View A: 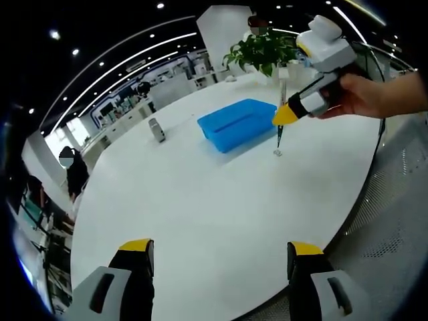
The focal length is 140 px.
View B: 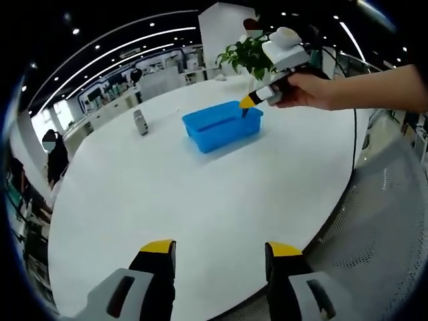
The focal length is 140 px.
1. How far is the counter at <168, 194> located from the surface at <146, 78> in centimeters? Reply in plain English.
About 156.2 centimetres, straight-line.
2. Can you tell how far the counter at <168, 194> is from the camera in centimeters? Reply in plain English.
I'd estimate 23.8 centimetres.
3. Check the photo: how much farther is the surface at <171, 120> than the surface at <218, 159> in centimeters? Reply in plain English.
That's about 17.5 centimetres.
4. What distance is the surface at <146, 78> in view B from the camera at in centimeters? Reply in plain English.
Around 112.3 centimetres.
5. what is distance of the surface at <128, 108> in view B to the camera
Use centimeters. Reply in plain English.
The camera is 194.3 centimetres from the surface at <128, 108> in view B.
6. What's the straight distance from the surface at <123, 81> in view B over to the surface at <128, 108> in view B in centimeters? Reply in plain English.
That's roughly 284.8 centimetres.
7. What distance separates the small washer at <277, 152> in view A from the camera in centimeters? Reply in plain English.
That's 25.6 centimetres.
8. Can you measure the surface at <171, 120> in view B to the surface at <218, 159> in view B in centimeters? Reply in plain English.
Around 29.3 centimetres, point to point.
